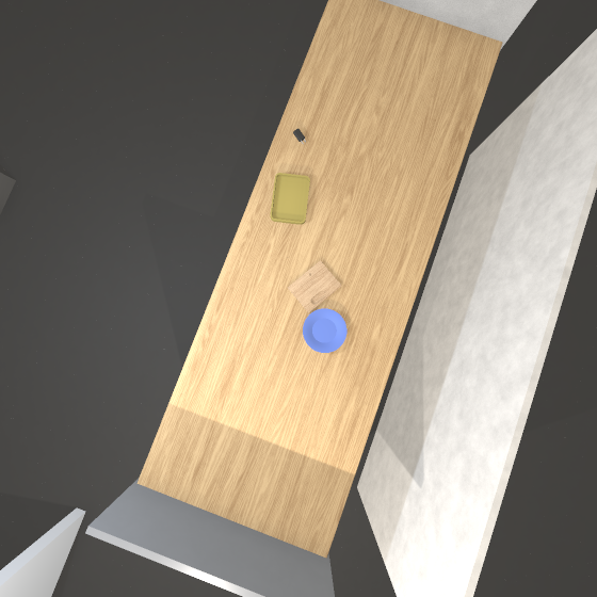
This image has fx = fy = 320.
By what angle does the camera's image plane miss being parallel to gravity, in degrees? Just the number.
85

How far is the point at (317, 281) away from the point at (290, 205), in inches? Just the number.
11.6

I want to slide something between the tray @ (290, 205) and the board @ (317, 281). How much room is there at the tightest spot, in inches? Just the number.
5.8

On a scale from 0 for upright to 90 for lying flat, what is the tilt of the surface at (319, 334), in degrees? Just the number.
89

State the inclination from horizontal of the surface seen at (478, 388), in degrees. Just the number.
90

